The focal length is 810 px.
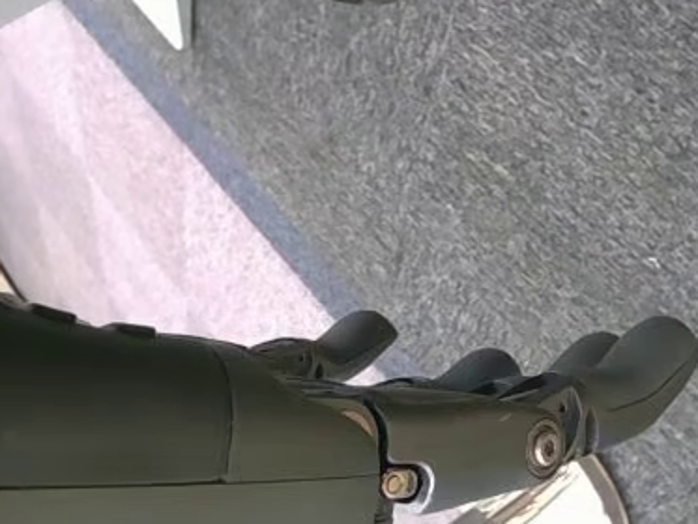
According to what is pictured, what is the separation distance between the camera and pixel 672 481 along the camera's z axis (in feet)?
2.834

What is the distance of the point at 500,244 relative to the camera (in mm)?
941

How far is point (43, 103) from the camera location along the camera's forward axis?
2167mm

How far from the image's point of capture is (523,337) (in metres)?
0.981

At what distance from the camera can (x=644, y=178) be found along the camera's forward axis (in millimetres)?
735

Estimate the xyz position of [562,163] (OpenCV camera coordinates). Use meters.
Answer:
(0.222, -0.101, 0.813)

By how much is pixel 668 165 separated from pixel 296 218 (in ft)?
2.381

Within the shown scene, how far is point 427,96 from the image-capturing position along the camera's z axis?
3.098 feet

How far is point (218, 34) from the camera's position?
1287 millimetres

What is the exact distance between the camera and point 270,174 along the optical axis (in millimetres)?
1341

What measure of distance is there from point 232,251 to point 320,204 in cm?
39.5

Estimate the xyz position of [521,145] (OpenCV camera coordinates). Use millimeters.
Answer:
(186, -125, 850)

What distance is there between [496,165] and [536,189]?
60mm

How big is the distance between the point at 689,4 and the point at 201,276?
1.316m

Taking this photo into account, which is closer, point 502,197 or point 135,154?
point 502,197

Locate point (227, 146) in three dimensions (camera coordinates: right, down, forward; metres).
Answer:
(-0.200, -0.195, 1.424)

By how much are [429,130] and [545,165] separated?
18.0cm

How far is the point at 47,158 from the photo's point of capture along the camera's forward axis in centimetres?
234.1

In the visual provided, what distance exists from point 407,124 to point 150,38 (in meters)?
0.683
